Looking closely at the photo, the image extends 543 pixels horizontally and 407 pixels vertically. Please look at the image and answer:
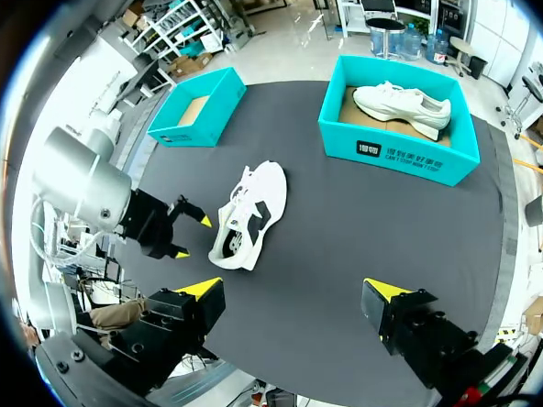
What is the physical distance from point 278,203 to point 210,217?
0.23 meters

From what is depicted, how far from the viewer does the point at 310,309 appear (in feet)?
1.30

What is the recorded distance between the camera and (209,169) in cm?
63.7

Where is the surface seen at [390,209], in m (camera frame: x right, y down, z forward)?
(0.276, 0.012, 0.390)

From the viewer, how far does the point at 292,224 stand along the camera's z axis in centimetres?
47.1

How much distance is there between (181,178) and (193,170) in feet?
0.22

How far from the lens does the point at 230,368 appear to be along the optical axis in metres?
0.65

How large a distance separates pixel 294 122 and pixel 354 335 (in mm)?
614

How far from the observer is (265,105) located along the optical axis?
0.63m

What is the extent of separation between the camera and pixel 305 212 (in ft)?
1.53

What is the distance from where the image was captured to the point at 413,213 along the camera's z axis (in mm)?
364

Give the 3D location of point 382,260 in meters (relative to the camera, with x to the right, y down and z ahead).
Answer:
(0.245, 0.128, 0.366)

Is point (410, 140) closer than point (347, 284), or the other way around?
point (410, 140)

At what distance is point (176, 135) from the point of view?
646mm

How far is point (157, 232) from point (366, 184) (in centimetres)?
45.3

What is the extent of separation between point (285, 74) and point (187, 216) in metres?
1.95

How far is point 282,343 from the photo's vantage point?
39.1 cm

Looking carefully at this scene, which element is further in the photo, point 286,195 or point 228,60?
point 228,60

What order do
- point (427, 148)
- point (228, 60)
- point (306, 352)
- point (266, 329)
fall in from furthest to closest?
point (228, 60) > point (266, 329) > point (306, 352) > point (427, 148)

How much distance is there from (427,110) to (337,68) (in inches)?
10.45

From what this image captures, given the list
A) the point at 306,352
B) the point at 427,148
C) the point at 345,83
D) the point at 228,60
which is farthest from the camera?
the point at 228,60

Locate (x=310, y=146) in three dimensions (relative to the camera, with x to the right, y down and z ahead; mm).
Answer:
(106, -161, 515)
